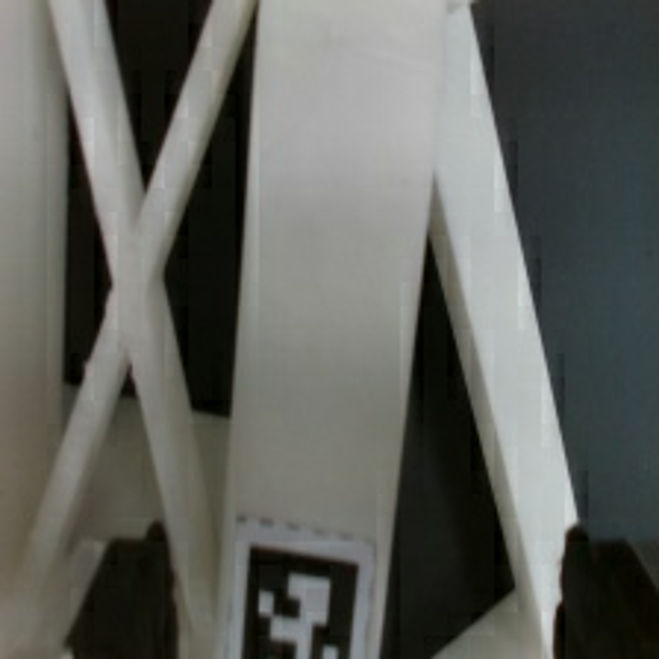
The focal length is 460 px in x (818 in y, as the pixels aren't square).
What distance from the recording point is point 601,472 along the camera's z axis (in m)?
0.197

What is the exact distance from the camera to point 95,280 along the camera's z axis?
172 millimetres

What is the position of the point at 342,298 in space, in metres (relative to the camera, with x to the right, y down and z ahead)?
(0.001, -0.002, 0.080)

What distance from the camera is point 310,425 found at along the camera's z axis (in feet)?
0.266

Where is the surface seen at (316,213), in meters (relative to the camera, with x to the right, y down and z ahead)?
(-0.003, -0.011, 0.079)

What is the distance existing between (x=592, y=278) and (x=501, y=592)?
83mm

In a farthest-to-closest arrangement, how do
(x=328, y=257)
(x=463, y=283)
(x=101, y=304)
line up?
1. (x=101, y=304)
2. (x=463, y=283)
3. (x=328, y=257)

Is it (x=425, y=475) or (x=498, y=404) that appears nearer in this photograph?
(x=498, y=404)

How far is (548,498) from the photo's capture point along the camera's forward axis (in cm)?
16.6

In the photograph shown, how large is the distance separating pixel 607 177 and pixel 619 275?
0.075 ft

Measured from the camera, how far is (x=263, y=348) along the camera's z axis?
0.080 metres

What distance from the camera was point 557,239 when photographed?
0.598 feet

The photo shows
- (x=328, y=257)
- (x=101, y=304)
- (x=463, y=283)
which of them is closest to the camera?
(x=328, y=257)

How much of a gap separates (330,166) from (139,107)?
0.112 meters

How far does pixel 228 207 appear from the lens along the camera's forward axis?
0.171 meters

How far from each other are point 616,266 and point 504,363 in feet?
0.213

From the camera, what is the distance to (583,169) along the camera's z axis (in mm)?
180

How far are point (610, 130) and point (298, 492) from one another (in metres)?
0.159

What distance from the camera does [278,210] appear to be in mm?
78

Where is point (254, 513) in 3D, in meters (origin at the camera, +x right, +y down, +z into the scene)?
(-0.014, 0.019, 0.082)

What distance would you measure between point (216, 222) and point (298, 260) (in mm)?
101

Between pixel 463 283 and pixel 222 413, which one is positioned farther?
pixel 222 413

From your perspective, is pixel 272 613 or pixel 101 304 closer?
pixel 272 613
